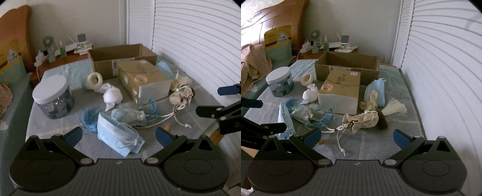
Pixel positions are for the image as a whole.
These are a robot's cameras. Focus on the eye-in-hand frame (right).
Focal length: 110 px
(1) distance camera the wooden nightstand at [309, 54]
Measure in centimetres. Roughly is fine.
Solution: Depth: 79 centimetres.
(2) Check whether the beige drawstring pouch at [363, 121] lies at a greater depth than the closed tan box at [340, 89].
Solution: no
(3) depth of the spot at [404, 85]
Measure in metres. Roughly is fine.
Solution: Roughly 0.40 metres from the viewpoint.
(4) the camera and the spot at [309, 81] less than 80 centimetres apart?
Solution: yes
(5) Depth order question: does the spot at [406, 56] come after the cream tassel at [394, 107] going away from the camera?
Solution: yes
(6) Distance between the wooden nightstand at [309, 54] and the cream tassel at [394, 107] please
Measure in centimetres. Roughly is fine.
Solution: roughly 81 centimetres
